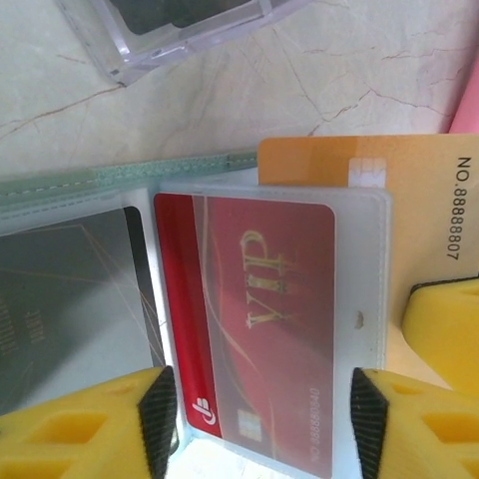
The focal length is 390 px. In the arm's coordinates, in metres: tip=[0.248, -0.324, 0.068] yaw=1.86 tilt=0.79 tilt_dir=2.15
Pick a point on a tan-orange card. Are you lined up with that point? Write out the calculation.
Tan-orange card: at (436, 175)
Spot straight below the gripper: (174, 333)
Error right in the picture ≈ 0.034 m
Error up in the picture ≈ 0.049 m
Picture right, in the arm's axes = (cos(yaw), sin(yaw)) = (cos(1.86), sin(1.86)) = (-0.285, 0.958)
Picture up, in the arm's axes = (-sin(yaw), cos(yaw)) = (-0.958, -0.285)
Move = error right × picture right + error up × picture up = 0.034 × (-0.285, 0.958) + 0.049 × (-0.958, -0.285) = (-0.057, 0.019) m
Goal = tip + move = (0.248, -0.324) + (-0.057, 0.019) = (0.191, -0.305) m
Distance to move = √((-0.057)² + 0.019²) = 0.060 m
Lined up (within 0.02 m)? 0.060 ≥ 0.02, so no
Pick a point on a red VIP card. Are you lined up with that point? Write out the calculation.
Red VIP card: at (249, 263)
Spot straight below the gripper: (174, 333)
Error right in the picture ≈ 0.009 m
Error up in the picture ≈ 0.027 m
Picture right, in the arm's axes = (cos(yaw), sin(yaw)) = (cos(1.86), sin(1.86)) = (-0.285, 0.958)
Picture up, in the arm's axes = (-sin(yaw), cos(yaw)) = (-0.958, -0.285)
Move = error right × picture right + error up × picture up = 0.009 × (-0.285, 0.958) + 0.027 × (-0.958, -0.285) = (-0.028, 0.001) m
Goal = tip + move = (0.248, -0.324) + (-0.028, 0.001) = (0.220, -0.323) m
Distance to move = √((-0.028)² + 0.001²) = 0.028 m
Lined up (within 0.02 m)? 0.028 ≥ 0.02, so no
